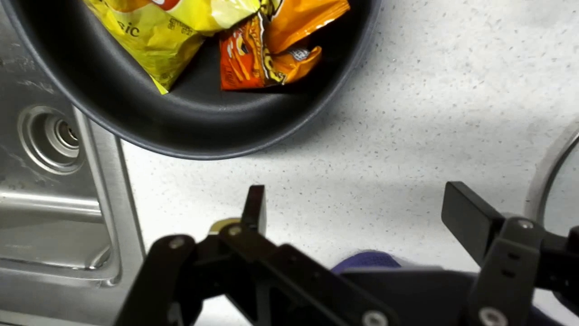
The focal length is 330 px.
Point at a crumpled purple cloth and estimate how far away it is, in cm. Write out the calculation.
Pixel: (367, 259)
Opposite edges: (337, 263), (394, 258)
Apparent size = sqrt((394 - 337)^2 + (263 - 258)^2) = 57 px
Actual size ≈ 5.9 cm
Depth = focal length * actual size / apparent size = 330 * 5.9 / 57 = 34.2 cm
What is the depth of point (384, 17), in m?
0.263
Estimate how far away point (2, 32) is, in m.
0.356
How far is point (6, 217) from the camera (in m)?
0.468
